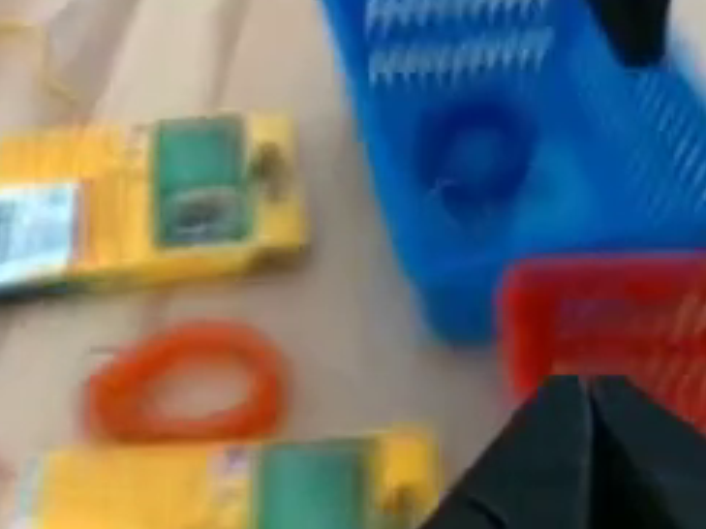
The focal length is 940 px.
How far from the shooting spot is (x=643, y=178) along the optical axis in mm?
331

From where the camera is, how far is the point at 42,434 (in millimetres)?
293

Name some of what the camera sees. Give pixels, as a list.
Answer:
- blue ring [483, 161]

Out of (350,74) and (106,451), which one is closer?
(106,451)

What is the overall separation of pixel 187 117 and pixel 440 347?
0.134 metres

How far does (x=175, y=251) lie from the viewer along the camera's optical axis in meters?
0.322

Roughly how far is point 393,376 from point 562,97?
149mm

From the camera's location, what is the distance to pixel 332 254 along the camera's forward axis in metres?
0.332

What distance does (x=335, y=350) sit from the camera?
30.6 cm

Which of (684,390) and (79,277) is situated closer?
(684,390)

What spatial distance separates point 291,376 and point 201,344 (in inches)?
1.15

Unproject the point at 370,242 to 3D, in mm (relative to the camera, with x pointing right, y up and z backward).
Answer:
(7, 8, -334)

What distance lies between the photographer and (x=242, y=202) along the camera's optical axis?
33.6 cm

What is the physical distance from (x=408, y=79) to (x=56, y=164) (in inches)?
5.32

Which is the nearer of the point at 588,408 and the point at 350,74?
the point at 588,408

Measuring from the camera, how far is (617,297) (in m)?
0.255

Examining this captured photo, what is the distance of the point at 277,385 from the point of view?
292 mm

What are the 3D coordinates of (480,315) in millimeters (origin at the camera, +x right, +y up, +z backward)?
(40, -16, -290)
